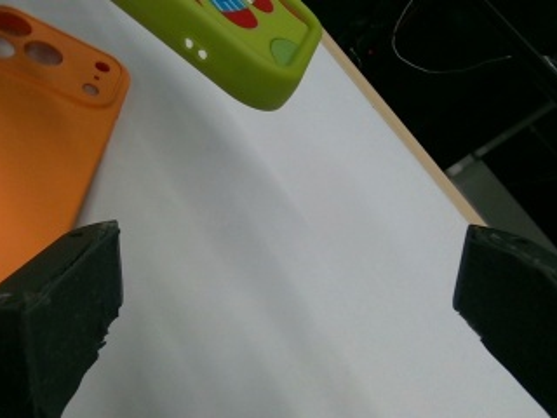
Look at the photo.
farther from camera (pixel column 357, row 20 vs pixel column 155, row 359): pixel column 357, row 20
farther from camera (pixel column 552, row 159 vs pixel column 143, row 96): pixel column 552, row 159
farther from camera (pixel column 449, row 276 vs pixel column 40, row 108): pixel column 449, row 276
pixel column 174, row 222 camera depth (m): 0.19
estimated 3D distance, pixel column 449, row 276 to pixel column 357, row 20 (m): 1.45
